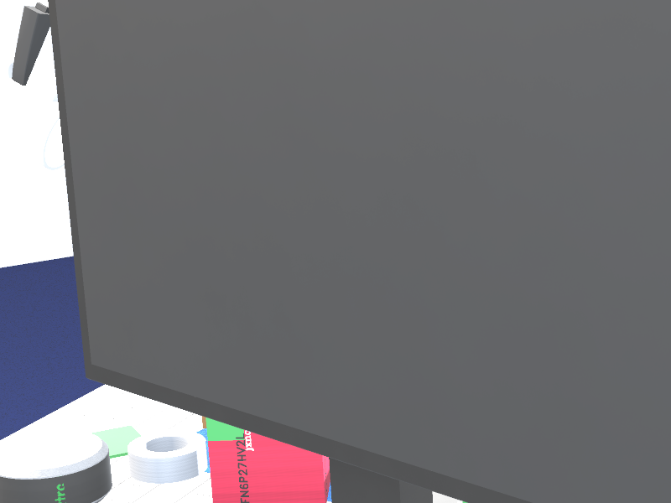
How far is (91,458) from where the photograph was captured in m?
1.066

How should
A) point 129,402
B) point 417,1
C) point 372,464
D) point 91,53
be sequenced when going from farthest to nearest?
point 129,402, point 91,53, point 372,464, point 417,1

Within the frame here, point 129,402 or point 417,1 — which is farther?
point 129,402

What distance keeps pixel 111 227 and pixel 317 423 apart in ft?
0.659

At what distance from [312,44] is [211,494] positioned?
39.7cm

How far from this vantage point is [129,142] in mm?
937

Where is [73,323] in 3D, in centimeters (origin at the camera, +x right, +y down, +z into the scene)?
(-66.8, 18.3, 399.4)

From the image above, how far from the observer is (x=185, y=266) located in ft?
3.021

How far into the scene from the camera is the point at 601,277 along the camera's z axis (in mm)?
695

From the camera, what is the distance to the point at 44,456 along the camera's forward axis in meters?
1.072

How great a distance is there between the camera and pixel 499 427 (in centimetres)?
76.0

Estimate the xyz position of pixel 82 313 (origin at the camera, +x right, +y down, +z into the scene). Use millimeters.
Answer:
(-164, 40, 1015)

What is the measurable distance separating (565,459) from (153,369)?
0.322 metres

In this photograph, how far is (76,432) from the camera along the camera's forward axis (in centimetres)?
111.7

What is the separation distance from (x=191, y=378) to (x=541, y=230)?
300 mm

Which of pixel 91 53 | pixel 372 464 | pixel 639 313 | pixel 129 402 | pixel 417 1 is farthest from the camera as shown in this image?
pixel 129 402

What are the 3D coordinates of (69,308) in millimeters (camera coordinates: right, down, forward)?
(-704, 150, 4142)

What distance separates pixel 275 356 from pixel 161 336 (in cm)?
10.6

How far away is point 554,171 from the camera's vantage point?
2.304 feet

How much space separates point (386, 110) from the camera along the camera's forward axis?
77.3cm

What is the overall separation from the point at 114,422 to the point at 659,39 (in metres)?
0.704

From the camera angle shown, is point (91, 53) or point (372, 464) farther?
point (91, 53)
